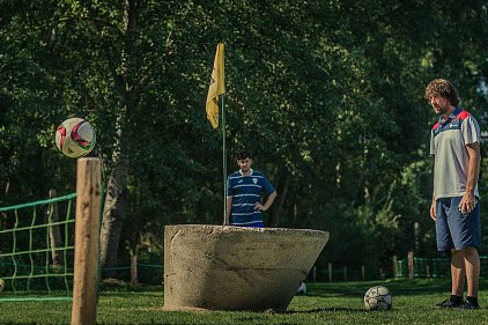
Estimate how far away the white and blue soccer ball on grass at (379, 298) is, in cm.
922.7
